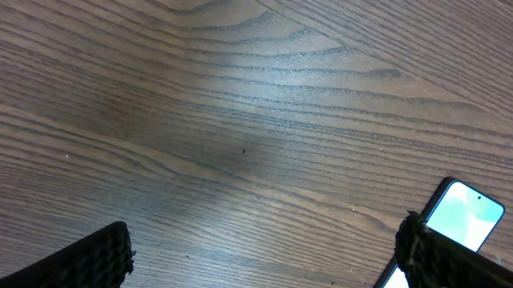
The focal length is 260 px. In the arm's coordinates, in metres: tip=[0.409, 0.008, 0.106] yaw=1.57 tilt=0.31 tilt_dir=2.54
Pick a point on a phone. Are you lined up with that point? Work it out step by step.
Phone: pixel (462, 213)
Spot straight below the gripper: (231, 159)
Error right in the image ≈ 0.212 m
Error up in the image ≈ -0.058 m
Image right, in the arm's axes = (cos(yaw), sin(yaw)) = (cos(1.57), sin(1.57)) = (0.001, 1.000)
Image up, in the arm's axes = (-sin(yaw), cos(yaw)) = (-1.000, 0.001)
Move = error right × image right + error up × image up = 0.212 × (0.001, 1.000) + (-0.058) × (-1.000, 0.001) = (0.058, 0.212) m
New position = tip + move = (0.409, 0.008) + (0.058, 0.212) = (0.467, 0.220) m
Length of the move = √(0.058² + 0.212²) = 0.220 m
Lined up (within 0.02 m)? 0.220 ≥ 0.02, so no
